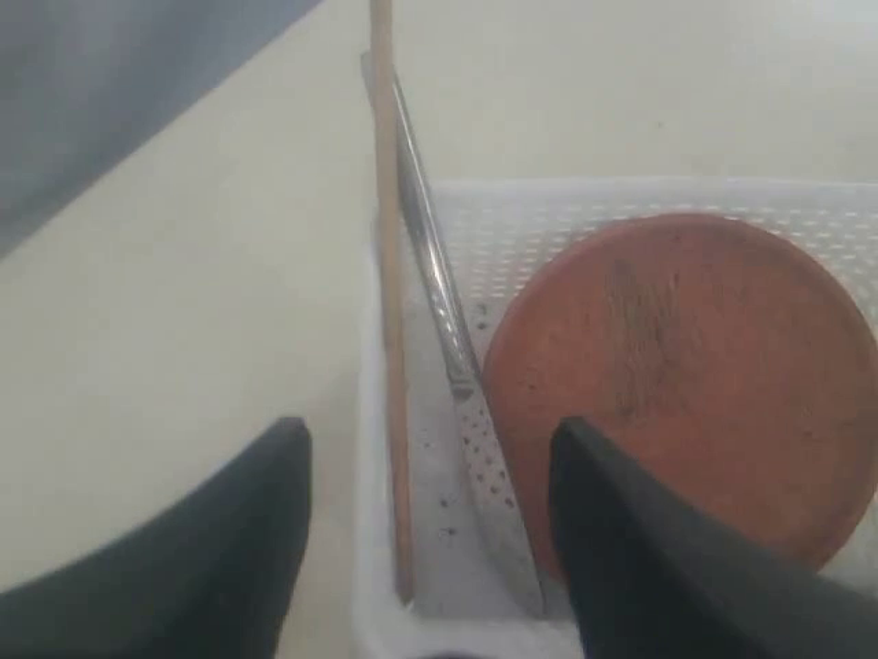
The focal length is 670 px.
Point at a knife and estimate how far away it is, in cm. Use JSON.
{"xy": [446, 331], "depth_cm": 23.1}
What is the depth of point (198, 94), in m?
0.343
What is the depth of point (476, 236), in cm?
23.9
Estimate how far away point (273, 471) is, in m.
0.093
